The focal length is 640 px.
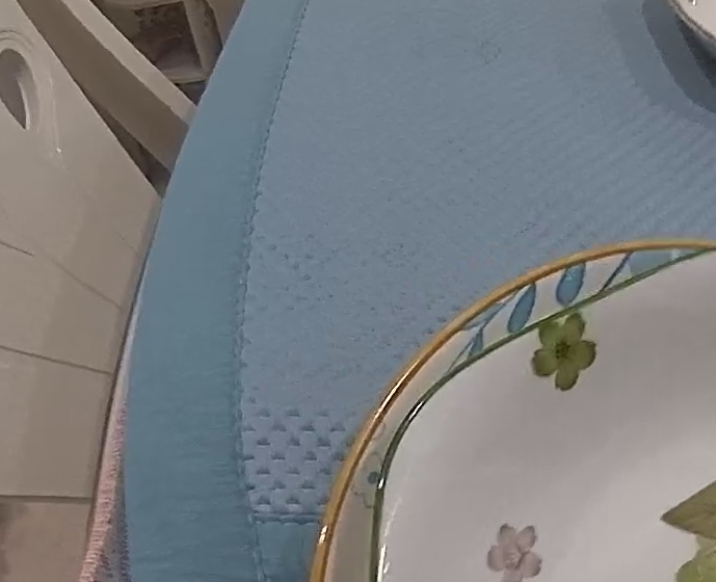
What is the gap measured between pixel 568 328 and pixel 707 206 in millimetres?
113

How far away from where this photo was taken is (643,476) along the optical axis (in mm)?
121

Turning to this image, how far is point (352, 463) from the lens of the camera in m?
0.124

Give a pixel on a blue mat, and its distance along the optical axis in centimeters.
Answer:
[426, 181], 21.4 centimeters

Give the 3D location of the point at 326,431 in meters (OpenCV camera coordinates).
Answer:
(-0.008, 0.036, 0.162)

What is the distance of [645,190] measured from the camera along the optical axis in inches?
7.99

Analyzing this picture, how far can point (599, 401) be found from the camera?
0.403ft

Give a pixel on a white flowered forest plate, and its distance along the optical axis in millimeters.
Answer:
(673,494), 120 millimeters

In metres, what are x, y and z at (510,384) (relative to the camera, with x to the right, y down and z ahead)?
(0.030, 0.018, 0.121)

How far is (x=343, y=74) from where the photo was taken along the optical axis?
260 mm

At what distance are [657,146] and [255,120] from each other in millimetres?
153

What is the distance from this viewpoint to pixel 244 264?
198 mm

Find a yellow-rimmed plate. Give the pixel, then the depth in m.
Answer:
(403, 380), 0.132 m

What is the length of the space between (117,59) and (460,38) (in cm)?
22.0

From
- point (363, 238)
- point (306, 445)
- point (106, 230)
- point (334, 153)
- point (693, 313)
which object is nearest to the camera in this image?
point (693, 313)

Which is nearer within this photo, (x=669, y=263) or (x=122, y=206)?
(x=669, y=263)

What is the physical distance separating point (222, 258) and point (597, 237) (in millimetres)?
118

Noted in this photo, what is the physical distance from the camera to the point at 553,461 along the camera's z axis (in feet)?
0.392

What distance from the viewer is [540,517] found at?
4.58 inches

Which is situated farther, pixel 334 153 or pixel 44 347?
pixel 44 347
